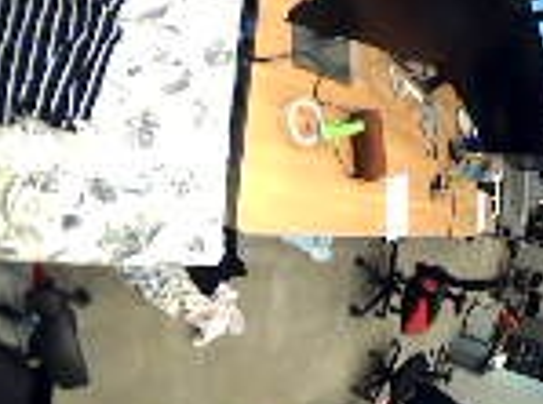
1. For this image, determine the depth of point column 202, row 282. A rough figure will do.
4 feet.
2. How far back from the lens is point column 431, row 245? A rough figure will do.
10 feet.
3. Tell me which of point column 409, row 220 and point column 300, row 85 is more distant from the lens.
Point column 409, row 220.
